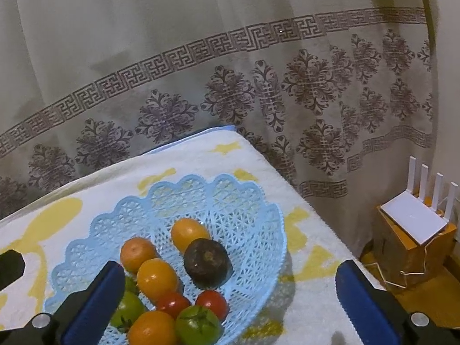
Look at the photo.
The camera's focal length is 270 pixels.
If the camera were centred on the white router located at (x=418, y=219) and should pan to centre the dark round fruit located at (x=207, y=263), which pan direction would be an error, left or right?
right

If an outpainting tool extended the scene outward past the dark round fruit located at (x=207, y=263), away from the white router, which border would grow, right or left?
left

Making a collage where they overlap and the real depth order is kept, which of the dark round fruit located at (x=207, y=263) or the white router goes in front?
the dark round fruit

